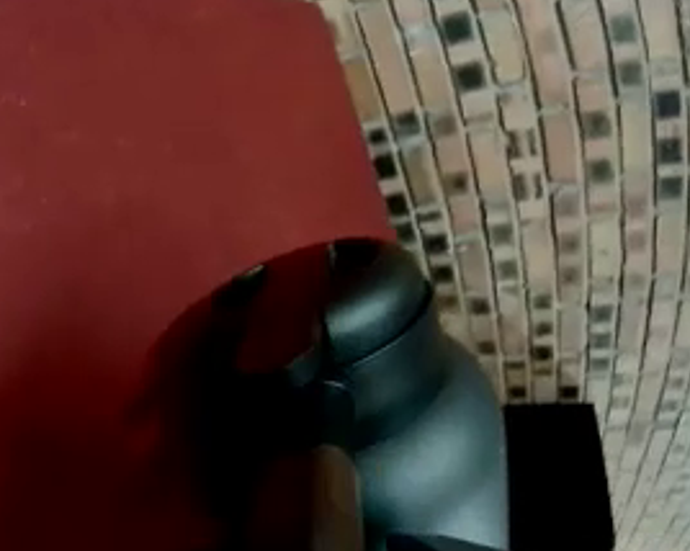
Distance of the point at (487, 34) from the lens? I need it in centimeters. 55.5 cm
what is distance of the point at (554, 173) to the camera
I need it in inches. 24.5 in
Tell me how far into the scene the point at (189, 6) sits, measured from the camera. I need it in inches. 8.3 in
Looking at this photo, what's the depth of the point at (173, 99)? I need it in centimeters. 19.2 cm
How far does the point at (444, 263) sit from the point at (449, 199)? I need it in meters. 0.132 m
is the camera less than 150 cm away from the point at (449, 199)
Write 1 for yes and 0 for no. 1
